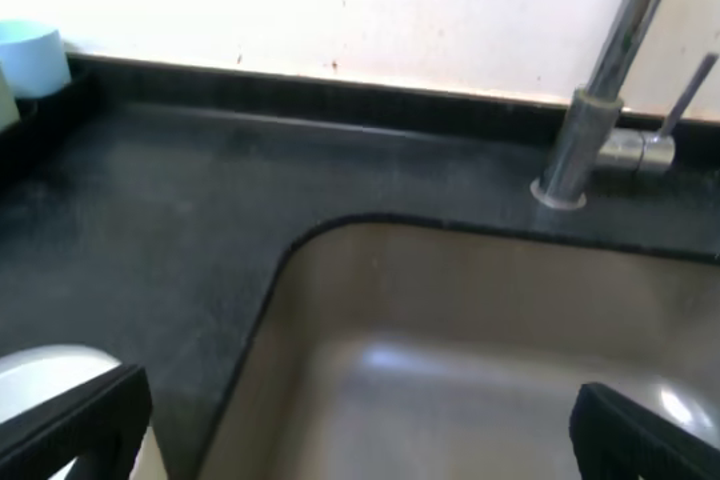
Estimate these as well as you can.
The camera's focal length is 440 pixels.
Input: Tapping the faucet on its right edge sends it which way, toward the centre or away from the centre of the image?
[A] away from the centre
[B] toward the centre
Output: B
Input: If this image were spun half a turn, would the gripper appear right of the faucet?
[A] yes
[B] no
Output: A
